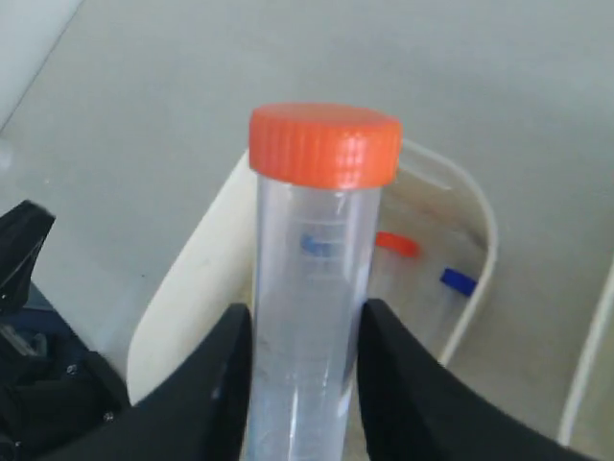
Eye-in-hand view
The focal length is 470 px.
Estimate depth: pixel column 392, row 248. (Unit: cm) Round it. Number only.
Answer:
41
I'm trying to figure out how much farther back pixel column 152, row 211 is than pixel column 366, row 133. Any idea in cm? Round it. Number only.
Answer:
45
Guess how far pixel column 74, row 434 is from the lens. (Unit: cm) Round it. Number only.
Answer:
44
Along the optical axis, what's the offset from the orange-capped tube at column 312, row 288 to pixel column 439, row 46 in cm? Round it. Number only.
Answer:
34
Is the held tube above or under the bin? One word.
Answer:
Above
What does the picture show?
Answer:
A gripper's dark fingers hold a clear tube with an orange screw cap above a pale bin containing other capped tubes, on a grey surface.
